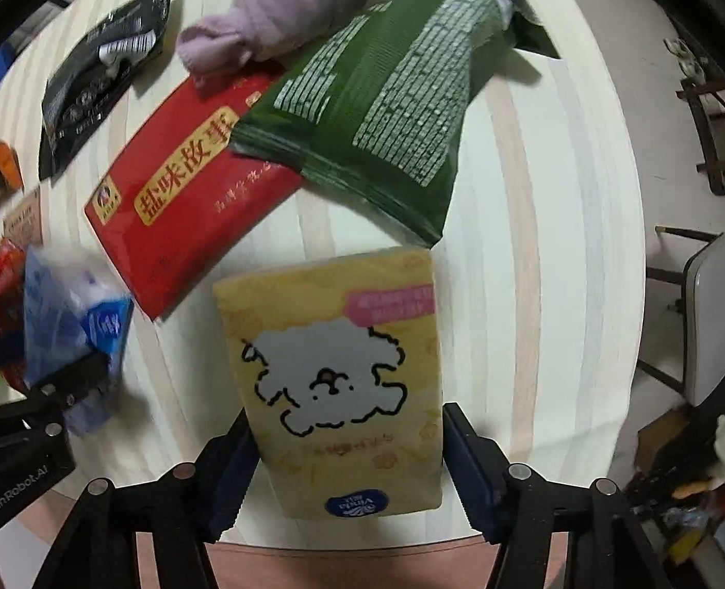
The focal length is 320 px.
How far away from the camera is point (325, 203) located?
0.119 metres

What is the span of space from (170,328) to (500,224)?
15.4 centimetres

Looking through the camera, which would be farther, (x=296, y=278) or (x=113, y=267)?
(x=113, y=267)

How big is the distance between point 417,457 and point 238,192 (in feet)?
0.369

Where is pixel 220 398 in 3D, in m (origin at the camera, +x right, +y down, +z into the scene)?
(-0.068, 0.049, 0.137)

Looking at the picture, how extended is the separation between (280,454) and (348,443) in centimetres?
2.0

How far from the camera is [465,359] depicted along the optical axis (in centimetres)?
12.8

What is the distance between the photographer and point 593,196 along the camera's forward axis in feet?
0.367

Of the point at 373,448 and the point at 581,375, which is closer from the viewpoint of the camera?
the point at 373,448

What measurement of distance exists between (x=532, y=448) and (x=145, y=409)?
21.6 cm

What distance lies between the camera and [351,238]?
0.399 feet

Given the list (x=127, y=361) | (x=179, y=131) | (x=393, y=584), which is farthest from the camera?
(x=393, y=584)

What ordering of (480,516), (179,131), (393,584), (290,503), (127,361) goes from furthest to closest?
(393,584) → (127,361) → (179,131) → (290,503) → (480,516)

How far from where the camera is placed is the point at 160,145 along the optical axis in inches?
4.32

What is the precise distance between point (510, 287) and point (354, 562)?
19.9 cm

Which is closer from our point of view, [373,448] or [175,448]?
[373,448]

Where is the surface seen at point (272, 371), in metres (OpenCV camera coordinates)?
(-0.022, 0.019, 0.075)

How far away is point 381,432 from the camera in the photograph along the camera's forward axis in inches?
3.17

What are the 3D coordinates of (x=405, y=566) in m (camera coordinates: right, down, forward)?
(0.032, 0.185, 0.158)

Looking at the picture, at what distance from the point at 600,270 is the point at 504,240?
0.055 meters

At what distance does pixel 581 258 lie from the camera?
0.117 meters

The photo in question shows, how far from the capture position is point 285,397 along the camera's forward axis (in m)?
0.077

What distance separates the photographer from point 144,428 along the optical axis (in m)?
0.145
